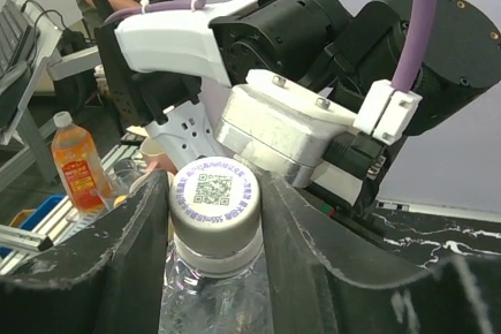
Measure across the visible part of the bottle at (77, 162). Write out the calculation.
Real span: about 8.1 cm
Edges: (57, 170), (98, 155)
Span in pixels = sqrt((98 - 57)^2 + (170 - 155)^2) = 44 px
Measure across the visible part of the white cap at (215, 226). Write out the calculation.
Real span: about 3.8 cm
Edges: (212, 157), (218, 274)
Span in pixels = sqrt((218 - 212)^2 + (274 - 157)^2) = 117 px
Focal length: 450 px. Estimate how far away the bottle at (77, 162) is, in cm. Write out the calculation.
Distance = focal length * real span / span in pixels = 450 * 8.1 / 44 = 82.8 cm
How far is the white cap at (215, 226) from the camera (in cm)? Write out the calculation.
Distance = focal length * real span / span in pixels = 450 * 3.8 / 117 = 14.6 cm
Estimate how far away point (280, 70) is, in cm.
27.7
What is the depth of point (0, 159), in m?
2.491
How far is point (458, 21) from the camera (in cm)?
21.5
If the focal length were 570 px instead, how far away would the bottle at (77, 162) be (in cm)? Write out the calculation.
Distance = focal length * real span / span in pixels = 570 * 8.1 / 44 = 104.9 cm
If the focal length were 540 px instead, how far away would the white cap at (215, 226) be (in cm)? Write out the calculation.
Distance = focal length * real span / span in pixels = 540 * 3.8 / 117 = 17.5 cm
